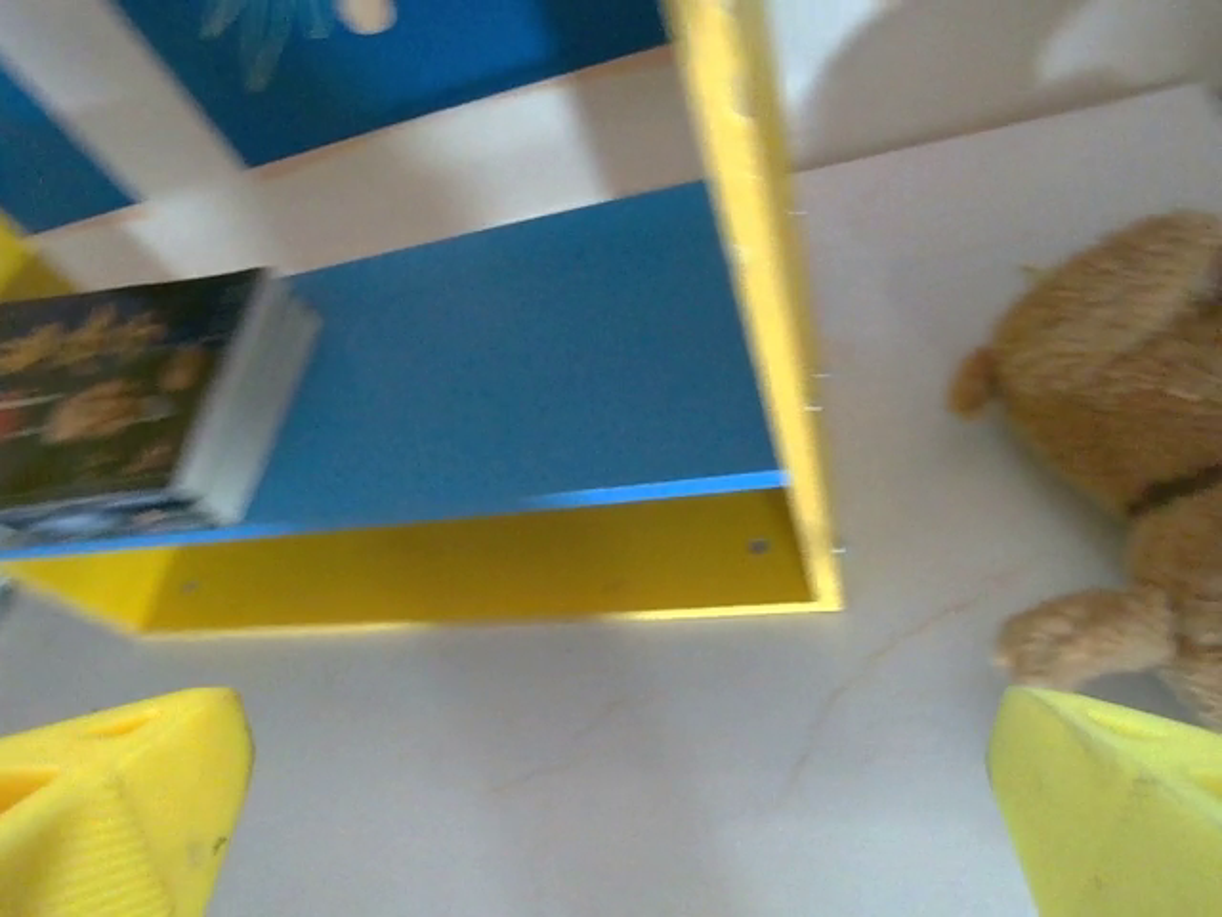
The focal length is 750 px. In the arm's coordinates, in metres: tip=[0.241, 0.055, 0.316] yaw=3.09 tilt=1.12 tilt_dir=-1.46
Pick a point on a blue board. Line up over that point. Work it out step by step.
Blue board: pixel (516, 363)
Where the gripper would land: below the image
Error right in the image ≈ -0.100 m
Error up in the image ≈ 0.223 m
Image right, in the arm's axes = (cos(yaw), sin(yaw)) = (cos(3.09), sin(3.09)) = (-0.999, 0.052)
Image up, in the arm's axes = (-sin(yaw), cos(yaw)) = (-0.052, -0.999)
Move = error right × image right + error up × image up = -0.100 × (-0.999, 0.052) + 0.223 × (-0.052, -0.999) = (0.088, -0.228) m
New position = tip + move = (0.241, 0.055) + (0.088, -0.228) = (0.329, -0.173) m
Distance to move = √(0.088² + (-0.228)²) = 0.244 m
Lined up before moving (within 0.02 m)? 0.244 ≥ 0.02, so no
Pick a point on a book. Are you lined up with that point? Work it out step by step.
Book: pixel (134, 402)
Where the gripper would land: below the image
Error right in the image ≈ -0.309 m
Error up in the image ≈ 0.229 m
Image right, in the arm's axes = (cos(yaw), sin(yaw)) = (cos(3.09), sin(3.09)) = (-0.999, 0.052)
Image up, in the arm's axes = (-sin(yaw), cos(yaw)) = (-0.052, -0.999)
Move = error right × image right + error up × image up = -0.309 × (-0.999, 0.052) + 0.229 × (-0.052, -0.999) = (0.297, -0.245) m
New position = tip + move = (0.241, 0.055) + (0.297, -0.245) = (0.538, -0.190) m
Distance to move = √(0.297² + (-0.245)²) = 0.385 m
Lined up (within 0.02 m)? 0.385 ≥ 0.02, so no
